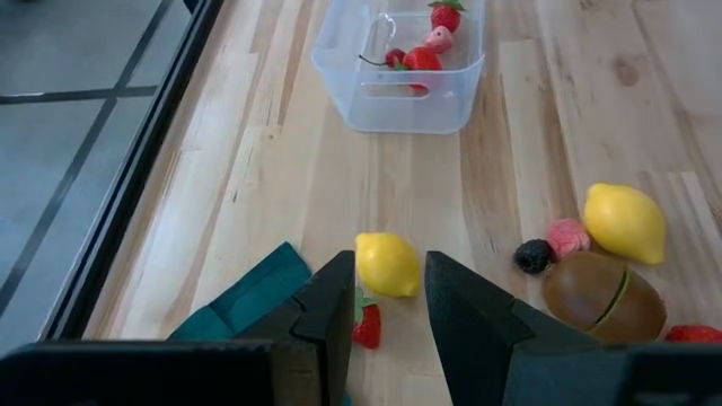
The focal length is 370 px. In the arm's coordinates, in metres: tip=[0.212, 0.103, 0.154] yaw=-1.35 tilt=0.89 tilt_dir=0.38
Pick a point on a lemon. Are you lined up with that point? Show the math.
Lemon: pixel (386, 265)
Where the gripper would land if lowered vertically: (428, 354)
Offset right in the image ≈ -0.023 m
Offset up in the image ≈ 0.055 m
Image right, in the arm's axes = (cos(yaw), sin(yaw)) = (cos(-1.35), sin(-1.35)) = (0.219, -0.976)
Image up, in the arm's axes = (-sin(yaw), cos(yaw)) = (0.976, 0.219)
Move = offset right × image right + offset up × image up = -0.023 × (0.219, -0.976) + 0.055 × (0.976, 0.219) = (0.049, 0.034) m
Goal = tip + move = (0.212, 0.103) + (0.049, 0.034) = (0.261, 0.137) m
Length of the move = √(0.049² + 0.034²) = 0.060 m
Lined up (within 0.02 m)? 0.060 ≥ 0.02, so no
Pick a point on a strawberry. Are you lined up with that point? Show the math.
Strawberry: pixel (448, 17)
Where the gripper would land if lowered vertically: (428, 354)
Offset right in the image ≈ 0.053 m
Offset up in the image ≈ 0.325 m
Image right, in the arm's axes = (cos(yaw), sin(yaw)) = (cos(-1.35), sin(-1.35)) = (0.219, -0.976)
Image up, in the arm's axes = (-sin(yaw), cos(yaw)) = (0.976, 0.219)
Move = offset right × image right + offset up × image up = 0.053 × (0.219, -0.976) + 0.325 × (0.976, 0.219) = (0.329, 0.019) m
Goal = tip + move = (0.212, 0.103) + (0.329, 0.019) = (0.541, 0.122) m
Length of the move = √(0.329² + 0.019²) = 0.330 m
Lined up (within 0.02 m)? 0.330 ≥ 0.02, so no
